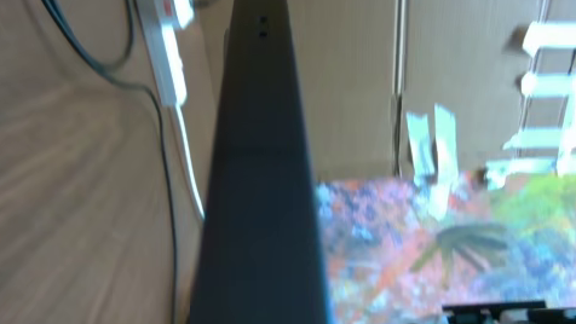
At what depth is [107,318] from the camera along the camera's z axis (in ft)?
1.06

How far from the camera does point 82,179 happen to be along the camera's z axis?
310 mm

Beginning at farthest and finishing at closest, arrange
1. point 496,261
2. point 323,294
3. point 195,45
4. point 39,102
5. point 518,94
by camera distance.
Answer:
point 496,261
point 518,94
point 195,45
point 39,102
point 323,294

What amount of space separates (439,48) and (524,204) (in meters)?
0.54

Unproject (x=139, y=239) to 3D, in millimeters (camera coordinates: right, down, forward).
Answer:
(-160, 84, 412)

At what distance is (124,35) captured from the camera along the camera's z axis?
0.42 metres

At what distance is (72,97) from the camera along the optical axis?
0.31 meters

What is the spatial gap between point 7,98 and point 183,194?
368 mm

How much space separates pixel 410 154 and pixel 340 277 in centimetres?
44.1

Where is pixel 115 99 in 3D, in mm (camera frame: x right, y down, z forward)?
(-172, -62, 385)

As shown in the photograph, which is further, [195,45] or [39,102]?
[195,45]

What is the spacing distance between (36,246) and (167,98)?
31.8 centimetres

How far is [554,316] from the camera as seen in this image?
0.954 ft

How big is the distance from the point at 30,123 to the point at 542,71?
1063mm

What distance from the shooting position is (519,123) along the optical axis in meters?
1.02

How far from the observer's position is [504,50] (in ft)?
3.06

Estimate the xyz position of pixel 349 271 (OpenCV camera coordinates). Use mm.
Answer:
(185, 335, 1199)

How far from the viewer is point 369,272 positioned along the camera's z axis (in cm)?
120.3

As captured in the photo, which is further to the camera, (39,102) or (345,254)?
(345,254)

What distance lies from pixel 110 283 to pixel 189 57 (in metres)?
0.47

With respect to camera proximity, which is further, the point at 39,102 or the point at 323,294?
the point at 39,102

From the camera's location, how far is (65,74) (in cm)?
29.9

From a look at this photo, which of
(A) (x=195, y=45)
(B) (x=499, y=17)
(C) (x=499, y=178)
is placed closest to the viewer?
(A) (x=195, y=45)
